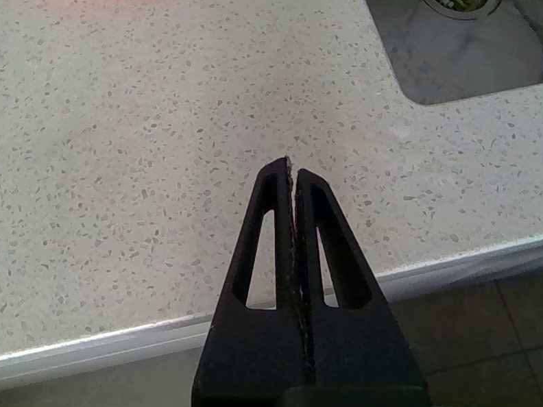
If I'm looking through this camera, how far away is the spot at pixel (192, 217)?
[A] 5.6 cm [B] 12.2 cm [C] 26.9 cm
[C] 26.9 cm
Tell me how far into the scene the spot at pixel (493, 401) sits, measured from the camera.
[A] 108.3 cm [B] 68.1 cm
[A] 108.3 cm
what is distance of the spot at pixel (313, 41) to the camera
[A] 15.6 cm [B] 32.2 cm
[B] 32.2 cm
If I'm looking through this camera, how far away is the spot at pixel (490, 138)?
[A] 42.6 cm [B] 60.0 cm [C] 30.2 cm
[C] 30.2 cm
How long would a straight line from the spot at pixel (388, 89) to the spot at pixel (350, 118) be?
[A] 16.9 cm [B] 3.7 cm [C] 6.1 cm [D] 10.2 cm
[B] 3.7 cm
